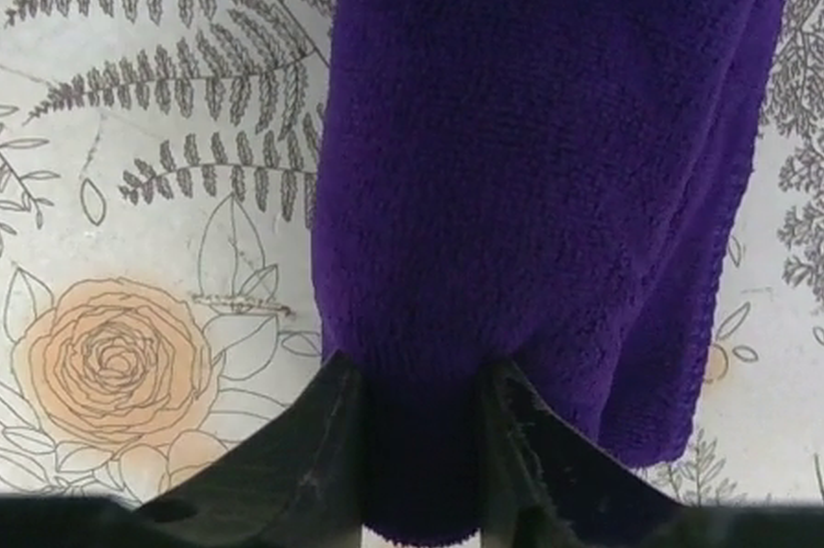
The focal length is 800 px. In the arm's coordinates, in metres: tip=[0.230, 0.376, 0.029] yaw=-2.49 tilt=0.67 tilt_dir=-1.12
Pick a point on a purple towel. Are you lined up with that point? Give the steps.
Purple towel: at (547, 96)
Spot straight below the gripper: (422, 359)
Offset right in the picture: about 0.016 m
Offset up in the picture: about 0.048 m
Picture right, in the arm's axes = (cos(yaw), sin(yaw)) = (cos(-2.49), sin(-2.49)) = (-0.795, -0.606)
Picture up, in the arm's axes = (-sin(yaw), cos(yaw)) = (0.606, -0.795)
Move = offset right * picture right + offset up * picture up = 0.016 * (-0.795, -0.606) + 0.048 * (0.606, -0.795) = (0.016, -0.048) m
Target = tip + move = (0.230, 0.376) + (0.016, -0.048) = (0.246, 0.328) m
Length of the move = sqrt(0.016^2 + (-0.048)^2) = 0.051 m
Lined up (within 0.02 m)? 0.051 >= 0.02, so no
